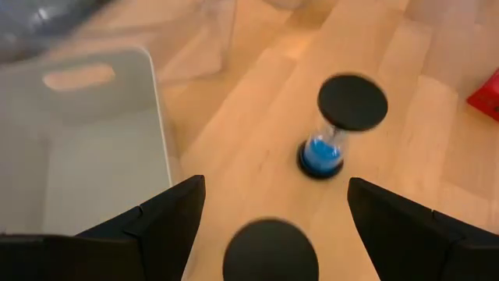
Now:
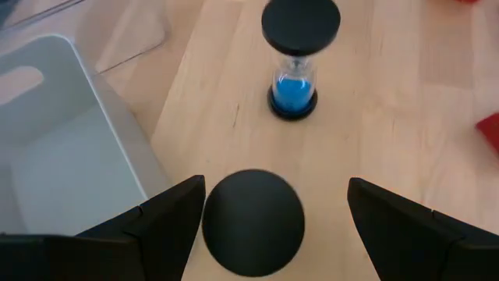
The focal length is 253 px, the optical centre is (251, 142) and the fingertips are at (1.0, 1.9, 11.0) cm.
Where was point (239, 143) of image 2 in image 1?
[261, 185]
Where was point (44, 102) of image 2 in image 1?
[105, 96]
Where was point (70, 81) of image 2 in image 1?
[134, 85]
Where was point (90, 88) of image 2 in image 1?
[153, 94]
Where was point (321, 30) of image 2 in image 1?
[368, 116]
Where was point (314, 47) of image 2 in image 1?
[359, 128]
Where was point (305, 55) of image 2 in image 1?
[347, 129]
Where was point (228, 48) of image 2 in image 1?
[273, 96]
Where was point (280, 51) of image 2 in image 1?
[327, 119]
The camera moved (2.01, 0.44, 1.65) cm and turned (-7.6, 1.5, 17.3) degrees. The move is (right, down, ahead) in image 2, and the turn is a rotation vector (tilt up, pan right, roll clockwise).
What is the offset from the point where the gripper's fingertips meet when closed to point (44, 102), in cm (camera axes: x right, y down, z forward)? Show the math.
In image 1: (105, 96)
Lens distortion: small
Corrected for the turn = (105, 96) rotated by (7.6, -1.5, -17.3) degrees = (80, 109)
Parallax in x = 80 - 44 = 36 px
Pixels from centre = 80 - 251 = -171 px
Depth = (focal length × move right - pixels from centre × move ahead) / parallax = (253 × 2.01 - (-171) × 1.65) / 36 = (508.53 - (-282.15)) / 36 = 790.68 / 36 = 22.0 cm
Right of the camera ≈ -18.3 cm
Down from the camera ≈ -3.5 cm
Offset = (right, down, depth) - fingertips = (-18.3, -3.5, 22.0) - (1.0, 1.9, 11.0) = (-19.3, -5.4, 11.0) cm
Would closing now pinch that exact spot? no
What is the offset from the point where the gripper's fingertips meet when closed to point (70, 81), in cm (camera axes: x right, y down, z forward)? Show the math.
In image 1: (134, 85)
Lens distortion: small
Corrected for the turn = (134, 85) rotated by (7.6, -1.5, -17.3) degrees = (105, 89)
Parallax in x = 105 - 70 = 35 px
Pixels from centre = 105 - 251 = -146 px
Depth = (focal length × move right - pixels from centre × move ahead) / parallax = (253 × 2.01 - (-146) × 1.65) / 35 = (508.53 - (-240.9)) / 35 = 749.43 / 35 = 21.4 cm
Right of the camera ≈ -15.5 cm
Down from the camera ≈ -5.3 cm
Offset = (right, down, depth) - fingertips = (-15.5, -5.3, 21.4) - (1.0, 1.9, 11.0) = (-16.5, -7.2, 10.4) cm
Would closing now pinch that exact spot? no
